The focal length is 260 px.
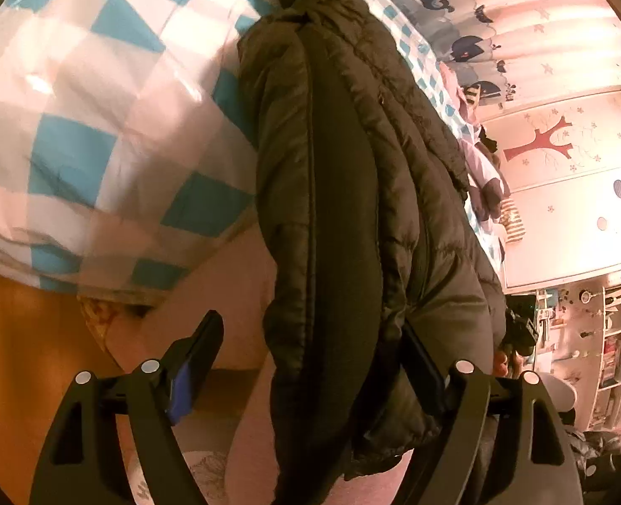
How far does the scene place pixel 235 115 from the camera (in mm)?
163

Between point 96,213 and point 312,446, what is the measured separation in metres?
0.199

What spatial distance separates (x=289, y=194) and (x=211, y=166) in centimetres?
10.5

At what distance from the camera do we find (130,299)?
25.6 centimetres

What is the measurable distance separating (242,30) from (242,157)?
0.120m

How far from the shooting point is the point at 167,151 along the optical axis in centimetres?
14.7

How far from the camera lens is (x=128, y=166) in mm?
136

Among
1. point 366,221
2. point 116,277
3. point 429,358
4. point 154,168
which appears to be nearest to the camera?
point 429,358

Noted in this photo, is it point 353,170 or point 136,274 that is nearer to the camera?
point 353,170

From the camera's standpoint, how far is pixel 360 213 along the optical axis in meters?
0.096

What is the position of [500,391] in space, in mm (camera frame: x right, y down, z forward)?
(59, 43, 55)

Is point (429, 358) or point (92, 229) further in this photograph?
point (92, 229)

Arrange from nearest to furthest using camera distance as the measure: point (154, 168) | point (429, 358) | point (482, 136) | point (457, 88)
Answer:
point (429, 358)
point (154, 168)
point (457, 88)
point (482, 136)

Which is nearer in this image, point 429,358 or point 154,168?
point 429,358

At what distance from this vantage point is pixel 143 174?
0.482 ft

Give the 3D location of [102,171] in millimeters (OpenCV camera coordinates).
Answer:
(-137, -52, 125)

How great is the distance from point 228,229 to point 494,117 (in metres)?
2.150

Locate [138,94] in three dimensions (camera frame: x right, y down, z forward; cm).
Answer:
(-10.3, -9.5, 11.0)

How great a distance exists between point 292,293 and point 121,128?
0.145 metres

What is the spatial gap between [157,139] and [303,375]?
0.525 ft

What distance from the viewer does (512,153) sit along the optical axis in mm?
1363

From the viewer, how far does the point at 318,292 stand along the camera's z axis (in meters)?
0.089

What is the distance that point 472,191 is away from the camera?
0.727 meters
